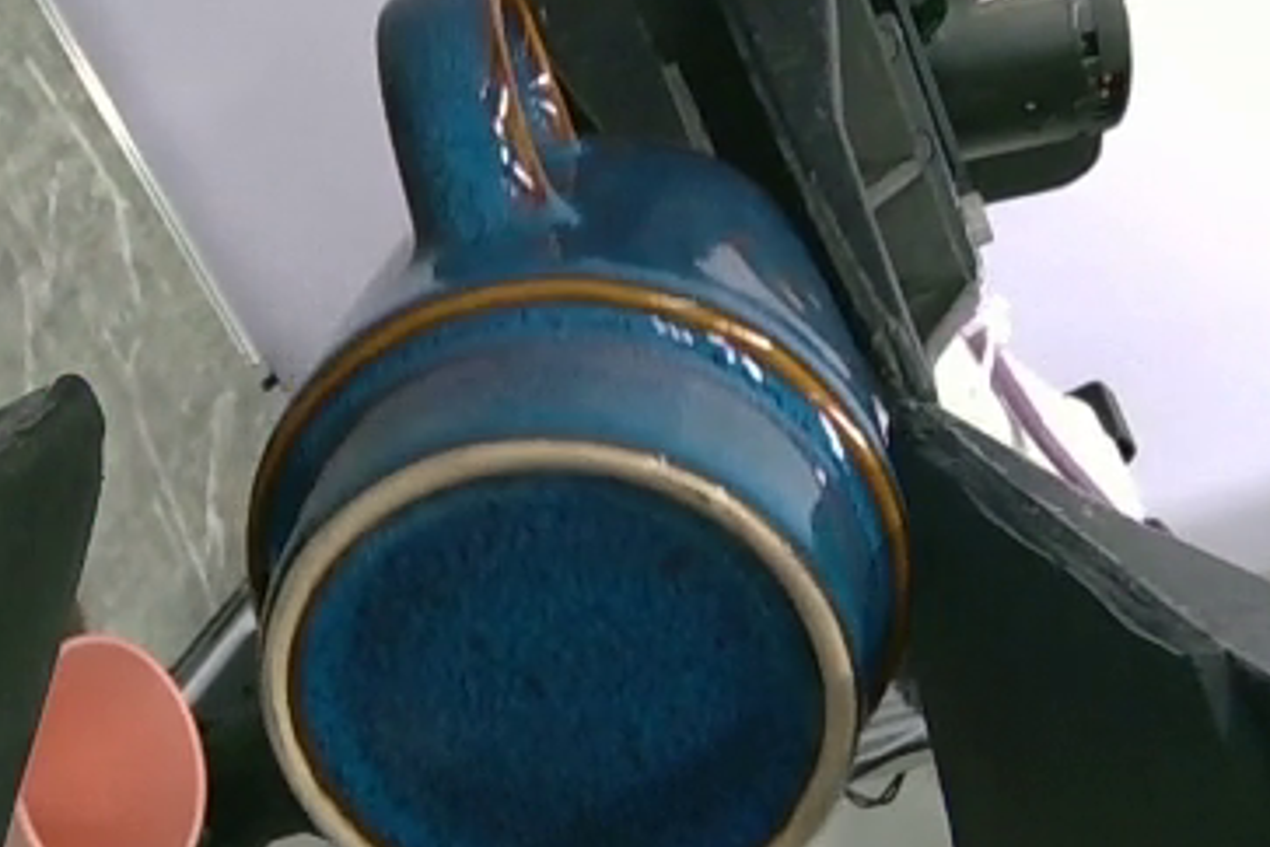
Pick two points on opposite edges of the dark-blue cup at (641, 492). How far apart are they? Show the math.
Actual span ≈ 5.8 cm
Endpoints: (296, 399), (907, 565)
Span in the image = √((907 − 296)² + (565 − 399)²) = 633 px
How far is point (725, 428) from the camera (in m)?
0.108
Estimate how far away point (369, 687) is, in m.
0.112
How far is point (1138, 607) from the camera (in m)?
0.089
